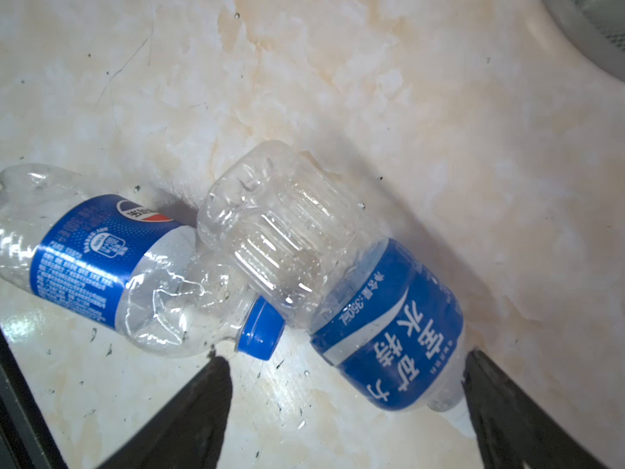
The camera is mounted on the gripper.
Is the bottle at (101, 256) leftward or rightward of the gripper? Left
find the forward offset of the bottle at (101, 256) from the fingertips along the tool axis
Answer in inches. 1.8 in
